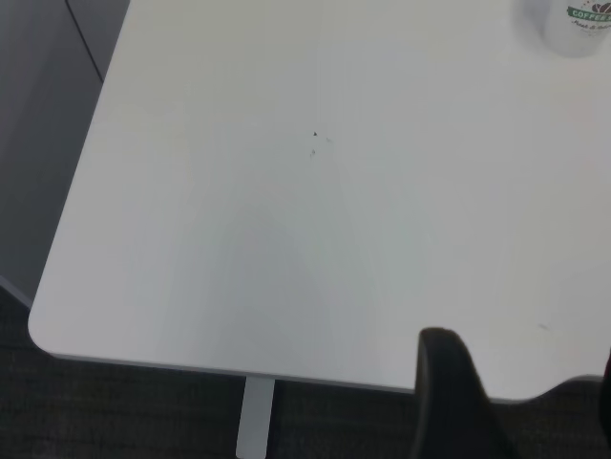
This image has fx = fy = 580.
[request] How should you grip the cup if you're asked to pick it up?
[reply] Gently around its sides, keeping it upright.
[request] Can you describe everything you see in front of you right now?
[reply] I'm looking down at a mostly bare white tabletop with a few small dark marks on it. A white cup with green and dark printing is partly visible in the top right corner, and black gripper parts show at the bottom right. Below the table's edge there is a dark floor and a pale table leg, with a grey surface off to the left.
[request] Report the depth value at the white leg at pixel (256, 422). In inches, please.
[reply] 47.7 inches
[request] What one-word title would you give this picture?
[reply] Tabletop
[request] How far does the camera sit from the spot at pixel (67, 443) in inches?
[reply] 48.5 inches
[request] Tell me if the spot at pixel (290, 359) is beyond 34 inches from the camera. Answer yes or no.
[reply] no
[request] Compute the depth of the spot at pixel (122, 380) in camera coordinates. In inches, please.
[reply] 50.6 inches
